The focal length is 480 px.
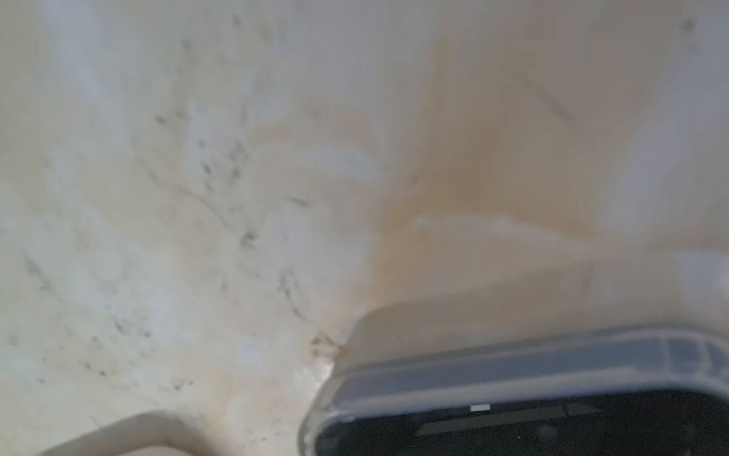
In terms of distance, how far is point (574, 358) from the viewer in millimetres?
64

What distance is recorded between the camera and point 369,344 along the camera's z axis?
0.264ft

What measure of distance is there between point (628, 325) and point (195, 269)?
7.1 cm

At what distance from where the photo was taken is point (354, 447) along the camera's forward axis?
0.081 m

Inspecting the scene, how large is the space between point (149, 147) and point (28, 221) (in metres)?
0.034

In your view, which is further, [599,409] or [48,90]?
[48,90]

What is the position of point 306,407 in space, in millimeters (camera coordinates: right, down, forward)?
(-11, 33, 92)

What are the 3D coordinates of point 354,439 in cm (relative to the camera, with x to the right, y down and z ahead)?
(-0.2, 3.5, 8.1)

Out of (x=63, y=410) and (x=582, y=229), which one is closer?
(x=582, y=229)

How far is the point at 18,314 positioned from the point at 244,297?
57 millimetres

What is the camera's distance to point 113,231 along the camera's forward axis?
0.090 m

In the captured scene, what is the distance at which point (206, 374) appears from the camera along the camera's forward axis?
0.098 metres

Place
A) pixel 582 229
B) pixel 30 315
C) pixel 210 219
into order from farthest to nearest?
pixel 30 315 → pixel 210 219 → pixel 582 229

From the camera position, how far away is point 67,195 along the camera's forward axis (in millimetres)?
90

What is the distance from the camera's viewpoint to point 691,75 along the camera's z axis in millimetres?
51

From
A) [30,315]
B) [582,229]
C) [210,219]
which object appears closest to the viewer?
[582,229]

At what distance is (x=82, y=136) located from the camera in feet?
0.275

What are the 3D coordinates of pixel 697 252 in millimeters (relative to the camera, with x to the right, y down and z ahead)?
(42, 3, 57)

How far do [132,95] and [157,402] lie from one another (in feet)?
0.204

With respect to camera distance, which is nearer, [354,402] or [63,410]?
[354,402]

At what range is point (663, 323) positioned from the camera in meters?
0.061

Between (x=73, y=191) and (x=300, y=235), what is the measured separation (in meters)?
0.041

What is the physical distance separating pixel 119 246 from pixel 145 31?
1.39 inches
